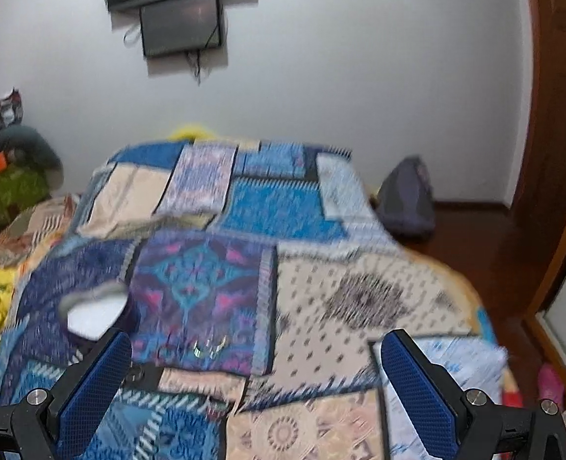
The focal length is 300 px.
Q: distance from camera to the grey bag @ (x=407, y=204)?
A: 142 centimeters
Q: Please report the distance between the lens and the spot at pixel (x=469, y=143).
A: 157 centimeters
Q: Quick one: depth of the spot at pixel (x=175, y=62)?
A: 129 centimeters
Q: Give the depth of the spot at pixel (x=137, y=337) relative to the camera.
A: 30 centimeters
